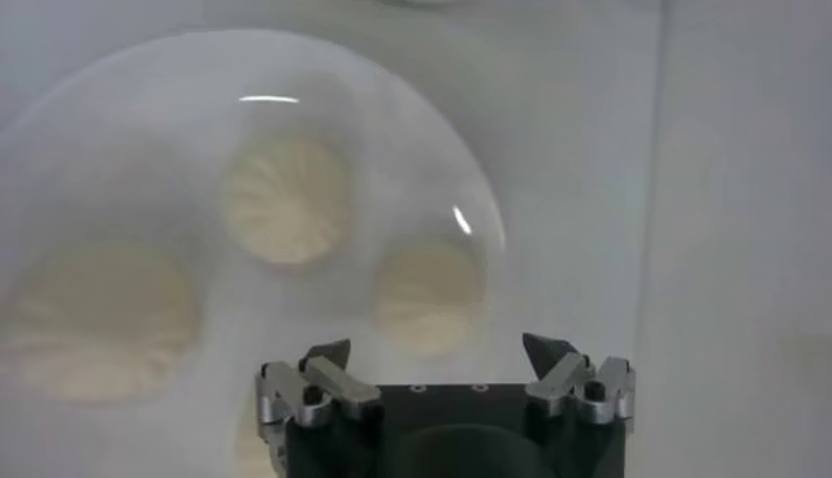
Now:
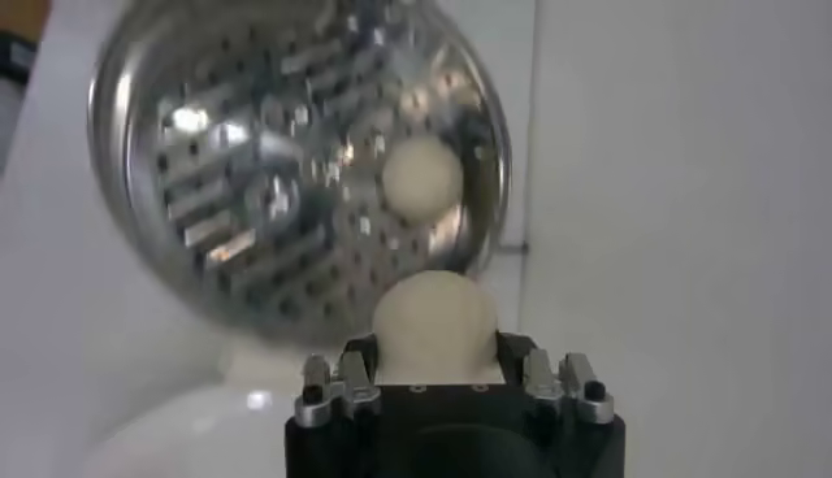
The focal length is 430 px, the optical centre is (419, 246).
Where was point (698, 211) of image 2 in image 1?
out of view
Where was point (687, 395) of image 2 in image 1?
out of view
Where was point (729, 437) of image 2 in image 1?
out of view
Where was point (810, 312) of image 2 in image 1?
out of view
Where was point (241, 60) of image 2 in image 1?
out of view
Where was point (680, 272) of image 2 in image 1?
out of view
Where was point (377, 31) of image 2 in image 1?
out of view
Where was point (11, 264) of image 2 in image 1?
out of view
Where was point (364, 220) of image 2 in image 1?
out of view
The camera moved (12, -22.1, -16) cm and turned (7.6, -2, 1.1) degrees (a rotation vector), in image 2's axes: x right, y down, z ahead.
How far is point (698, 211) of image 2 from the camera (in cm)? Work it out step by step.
Match in image 1: out of view, so can't triangulate
Depth by eye: about 48.1 cm
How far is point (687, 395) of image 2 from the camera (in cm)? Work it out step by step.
Match in image 1: out of view, so can't triangulate
Depth by eye: about 45.3 cm
